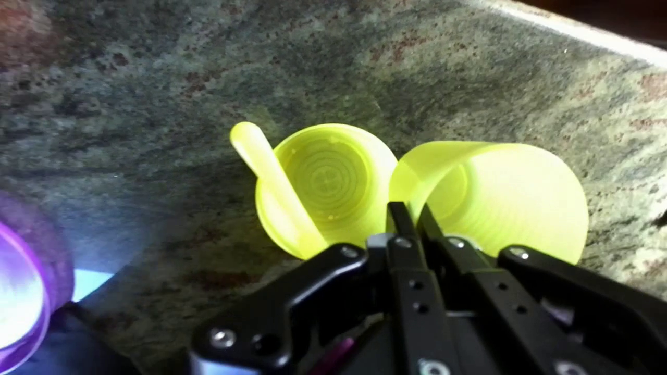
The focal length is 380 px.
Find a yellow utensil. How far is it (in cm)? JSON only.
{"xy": [276, 187], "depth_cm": 29.0}
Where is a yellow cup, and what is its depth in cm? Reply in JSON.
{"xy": [513, 198], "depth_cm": 19.9}
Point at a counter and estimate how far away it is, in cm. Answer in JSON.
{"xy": [167, 83], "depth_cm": 30.7}
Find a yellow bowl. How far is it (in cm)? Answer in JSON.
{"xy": [333, 172], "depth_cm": 34.4}
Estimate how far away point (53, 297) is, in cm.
34.9
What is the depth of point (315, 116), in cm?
33.0
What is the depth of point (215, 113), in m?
0.319
